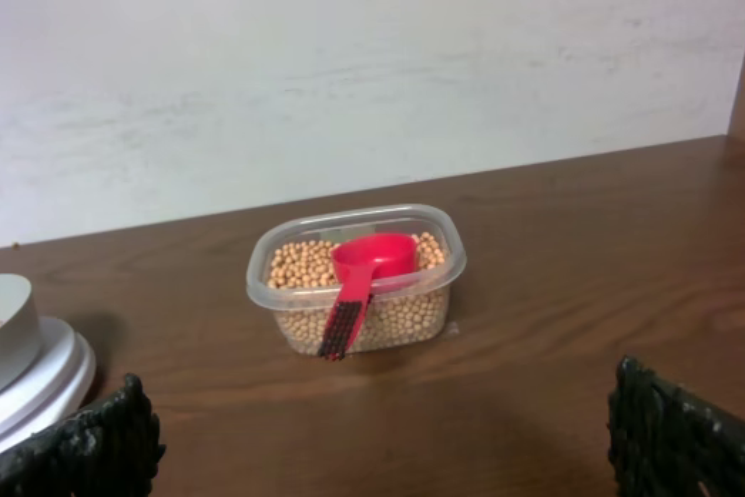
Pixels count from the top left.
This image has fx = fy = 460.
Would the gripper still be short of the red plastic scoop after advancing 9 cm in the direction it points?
yes

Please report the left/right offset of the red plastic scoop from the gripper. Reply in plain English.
For the red plastic scoop: 0.5 cm to the right.

